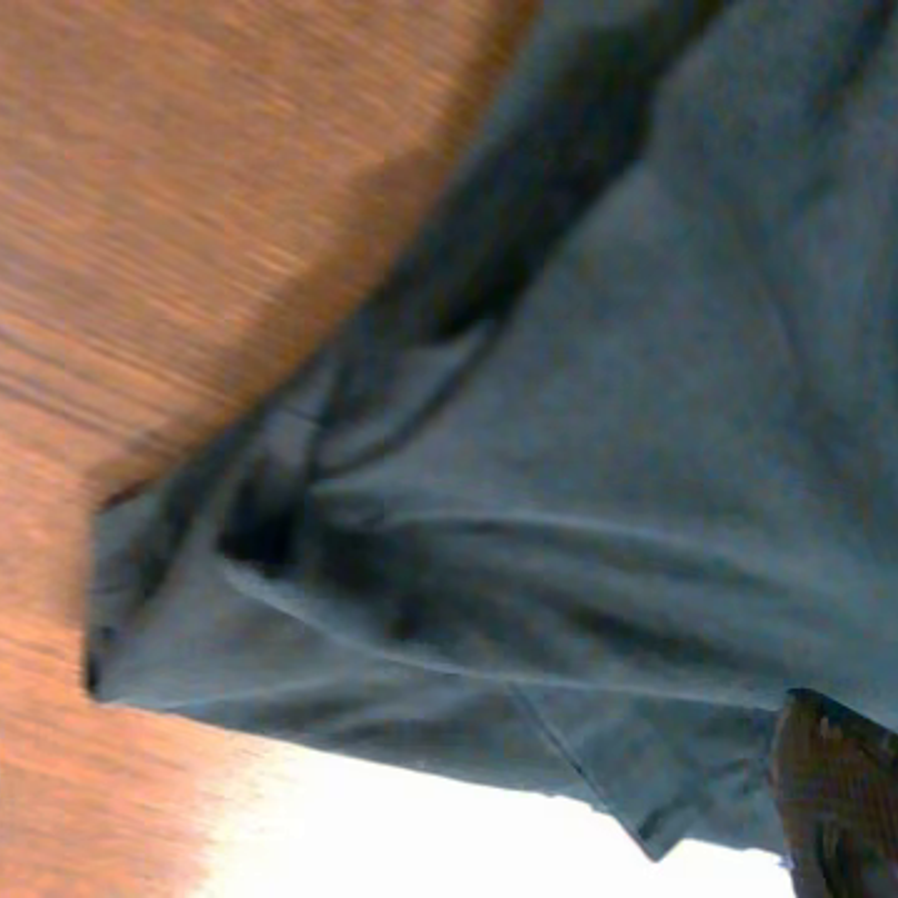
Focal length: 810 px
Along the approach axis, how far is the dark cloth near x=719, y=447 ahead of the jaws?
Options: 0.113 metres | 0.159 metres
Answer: 0.113 metres
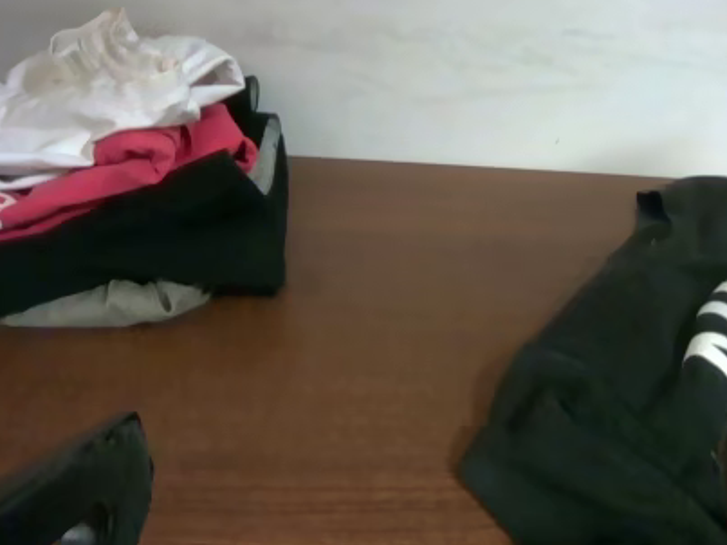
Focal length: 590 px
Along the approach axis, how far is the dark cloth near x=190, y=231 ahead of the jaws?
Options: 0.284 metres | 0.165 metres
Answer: 0.284 metres
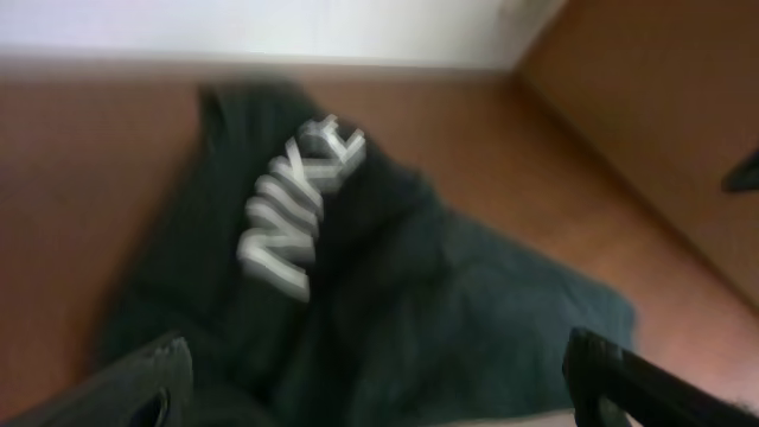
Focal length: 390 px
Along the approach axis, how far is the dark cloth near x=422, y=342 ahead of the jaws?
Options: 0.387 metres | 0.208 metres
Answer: 0.208 metres
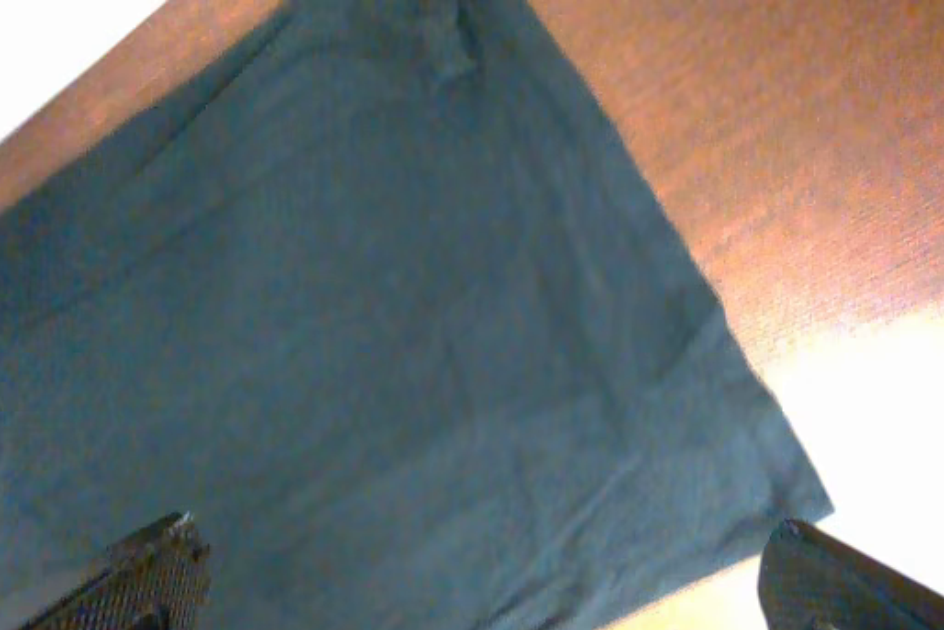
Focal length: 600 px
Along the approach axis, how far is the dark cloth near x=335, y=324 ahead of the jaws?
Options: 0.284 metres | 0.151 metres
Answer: 0.284 metres
